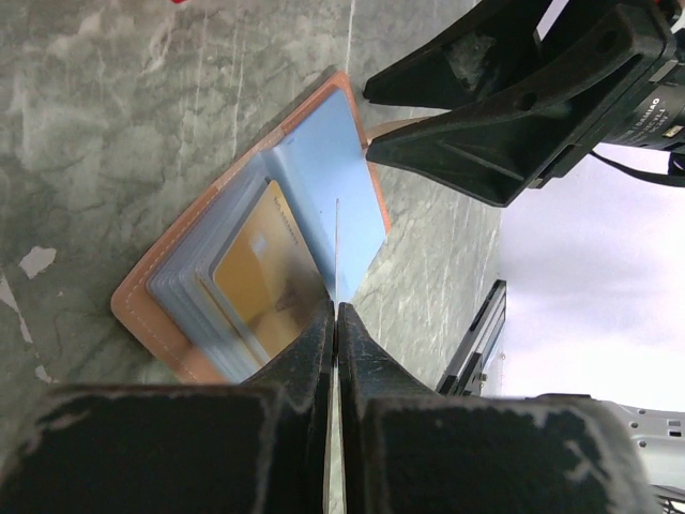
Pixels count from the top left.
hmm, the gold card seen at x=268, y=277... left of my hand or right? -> left
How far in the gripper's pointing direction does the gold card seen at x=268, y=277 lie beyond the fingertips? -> 1.6 cm
